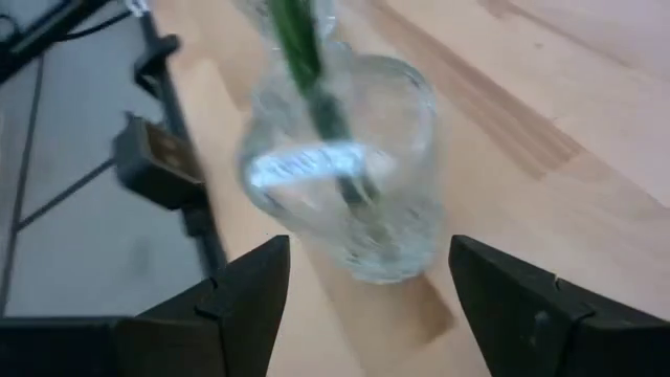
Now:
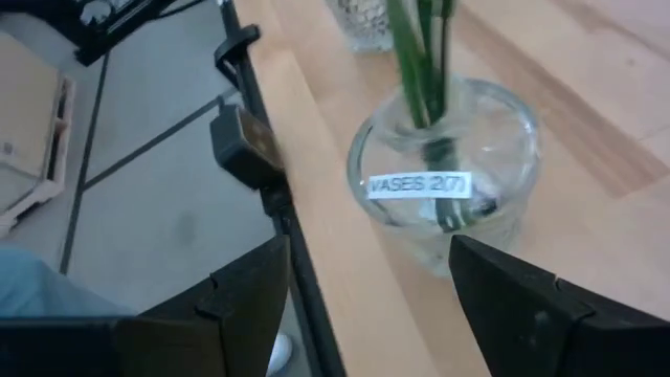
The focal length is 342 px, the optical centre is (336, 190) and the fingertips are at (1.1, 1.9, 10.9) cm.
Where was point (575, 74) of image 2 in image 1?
[485, 58]
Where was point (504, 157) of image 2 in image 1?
[401, 130]
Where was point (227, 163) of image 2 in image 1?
[133, 183]
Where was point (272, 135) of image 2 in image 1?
[192, 150]
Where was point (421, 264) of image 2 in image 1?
[347, 271]
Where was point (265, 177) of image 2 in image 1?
[185, 195]
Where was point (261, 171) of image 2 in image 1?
[180, 189]
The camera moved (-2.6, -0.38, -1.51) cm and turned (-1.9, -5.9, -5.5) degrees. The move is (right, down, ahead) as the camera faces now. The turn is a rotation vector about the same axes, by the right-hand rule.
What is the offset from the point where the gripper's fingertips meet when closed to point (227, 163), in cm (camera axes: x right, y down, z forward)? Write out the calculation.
Match in image 1: (133, 183)
Lens distortion: small
Without the rotation = (133, 183) rotated by (1.9, 5.9, 5.5) degrees = (180, 155)
Disparity in x = 180 − 227 = -47 px
Pixels from centre = 180 − 336 = -156 px
Depth = (focal length × move right − pixels from centre × move ahead) / disparity = (342 × (-2.6) − (-156) × (-1.51)) / (-47) = (-889.2 − 235.56) / (-47) = -1124.76 / (-47) = 23.9 cm
Right of the camera = (x − centre x) × depth / focal length = (227 − 336) × 23.9 / 342 = -7.6 cm
Down from the camera = (y − centre y) × depth / focal length = (163 − 190) × 23.9 / 342 = -1.9 cm
From the fingertips = (right, down, depth) − fingertips = (-7.6, -1.9, 23.9) − (1.1, 1.9, 10.9) = (-8.7, -3.8, 13.0) cm
Would the fingertips close on that exact spot? no
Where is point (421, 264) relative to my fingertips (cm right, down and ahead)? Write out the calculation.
Match in image 1: (347, 271)
Lens distortion: small
Without the rotation = (347, 271) rotated by (1.9, 5.9, 5.5) degrees = (375, 262)
Disparity in x = 375 − 421 = -46 px
Pixels from centre = 375 − 336 = 39 px
Depth = (focal length × move right − pixels from centre × move ahead) / disparity = (342 × (-2.6) − 39 × (-1.51)) / (-46) = (-889.2 − (-58.89)) / (-46) = -830.31 / (-46) = 18.1 cm
Right of the camera = (x − centre x) × depth / focal length = (421 − 336) × 18.1 / 342 = 4.5 cm
Down from the camera = (y − centre y) × depth / focal length = (264 − 190) × 18.1 / 342 = 3.9 cm
From the fingertips = (right, down, depth) − fingertips = (4.5, 3.9, 18.1) − (1.1, 1.9, 10.9) = (3.4, 2.0, 7.2) cm
Would the fingertips close on that exact spot? no
